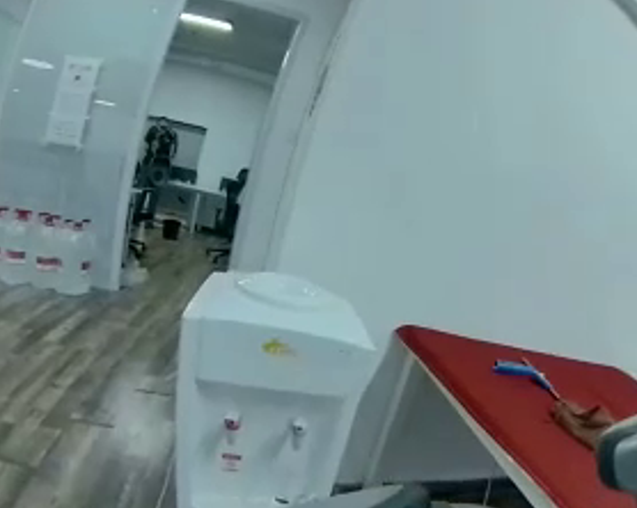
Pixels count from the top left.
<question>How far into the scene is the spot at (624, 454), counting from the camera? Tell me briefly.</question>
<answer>The distance from the camera to the spot at (624, 454) is 86 mm.</answer>
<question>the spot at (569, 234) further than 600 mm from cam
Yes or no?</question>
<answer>Yes</answer>
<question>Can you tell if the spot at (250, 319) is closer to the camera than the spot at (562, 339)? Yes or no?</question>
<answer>Yes</answer>
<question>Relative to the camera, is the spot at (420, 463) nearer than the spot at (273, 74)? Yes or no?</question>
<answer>Yes</answer>
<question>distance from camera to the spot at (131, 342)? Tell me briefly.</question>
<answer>The spot at (131, 342) has a depth from the camera of 2036 mm.</answer>
